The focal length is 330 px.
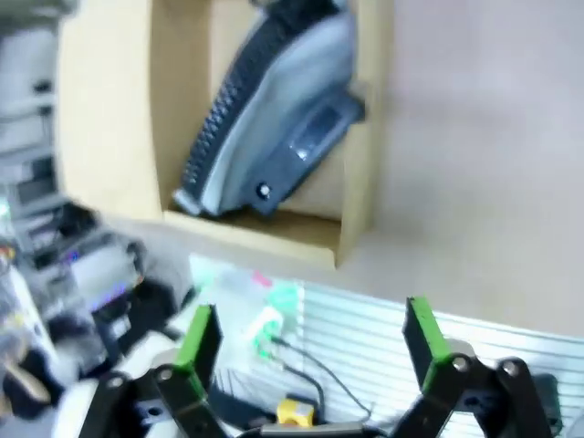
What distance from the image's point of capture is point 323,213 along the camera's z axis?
326 millimetres

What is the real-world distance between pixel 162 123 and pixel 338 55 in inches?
6.78

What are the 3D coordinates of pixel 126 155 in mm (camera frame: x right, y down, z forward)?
(-165, -71, 299)

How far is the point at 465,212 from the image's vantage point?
26.3 cm

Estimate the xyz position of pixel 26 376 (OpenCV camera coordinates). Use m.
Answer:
(-1.805, 1.019, 1.563)

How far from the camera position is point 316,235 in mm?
277

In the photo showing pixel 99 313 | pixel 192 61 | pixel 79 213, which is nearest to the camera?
pixel 192 61

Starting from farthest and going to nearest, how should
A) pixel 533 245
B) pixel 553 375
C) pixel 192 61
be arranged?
pixel 553 375, pixel 192 61, pixel 533 245

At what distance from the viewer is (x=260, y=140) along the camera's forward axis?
239mm

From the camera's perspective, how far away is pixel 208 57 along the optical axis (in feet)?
1.026

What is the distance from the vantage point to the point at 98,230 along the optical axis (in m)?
1.918

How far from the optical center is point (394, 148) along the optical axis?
273 mm

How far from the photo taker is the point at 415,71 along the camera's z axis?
24.1cm

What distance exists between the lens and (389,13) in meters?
0.229

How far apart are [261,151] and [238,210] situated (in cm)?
9.2

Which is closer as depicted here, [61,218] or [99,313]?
[99,313]

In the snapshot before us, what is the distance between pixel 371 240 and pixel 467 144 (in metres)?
0.128

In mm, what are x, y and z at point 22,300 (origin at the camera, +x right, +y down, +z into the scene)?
(-1650, 454, 1522)

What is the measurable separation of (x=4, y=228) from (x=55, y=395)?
1302 millimetres

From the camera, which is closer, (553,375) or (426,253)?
(426,253)

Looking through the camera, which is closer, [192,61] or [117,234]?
[192,61]

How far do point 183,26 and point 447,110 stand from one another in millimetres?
253

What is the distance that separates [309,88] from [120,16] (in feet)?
0.666
